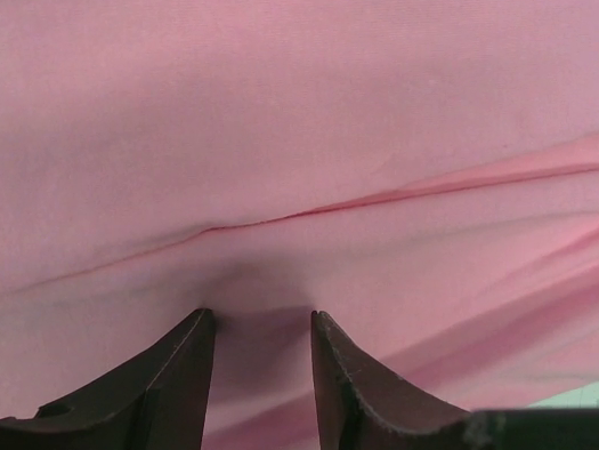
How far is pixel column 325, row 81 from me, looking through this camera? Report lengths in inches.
About 5.4 in.
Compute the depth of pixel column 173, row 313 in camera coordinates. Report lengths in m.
The camera is 0.146 m from pixel column 173, row 313.
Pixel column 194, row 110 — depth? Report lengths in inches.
Estimated at 5.2 in.
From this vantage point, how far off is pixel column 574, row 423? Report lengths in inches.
I'd estimate 1.3 in.
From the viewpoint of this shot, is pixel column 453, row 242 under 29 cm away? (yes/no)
yes
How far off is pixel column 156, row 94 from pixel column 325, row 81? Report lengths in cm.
Around 5.0 cm, point to point.
